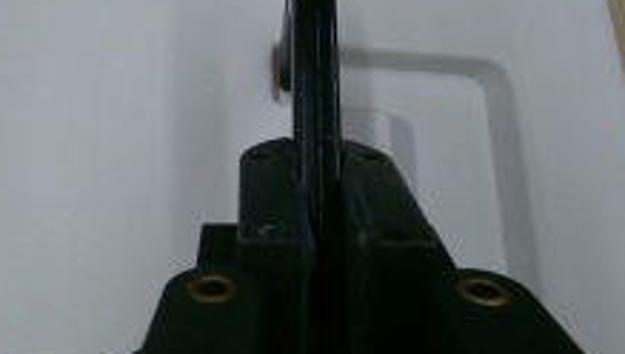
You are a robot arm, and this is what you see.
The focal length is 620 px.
How far from the smooth white lid at (75, 155) is the thin rigid handle at (315, 32) in inches? Just the number.
=> 1.9
Could you estimate how far the thin rigid handle at (315, 32) is from the camera in inches? Just the number.
=> 4.0
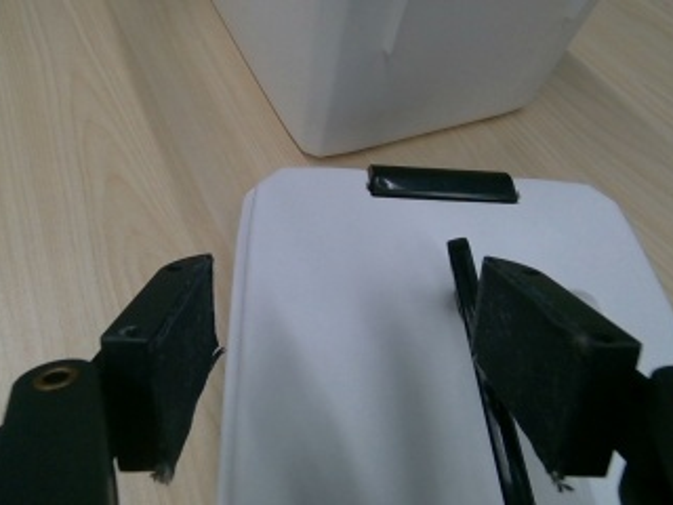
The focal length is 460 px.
How far from the lid at (350, 316) is point (68, 129) in inches? Just the number.
=> 7.2
Could you estimate how far the black latch at (440, 184) is from the camera in inches? Just the number.
=> 8.2
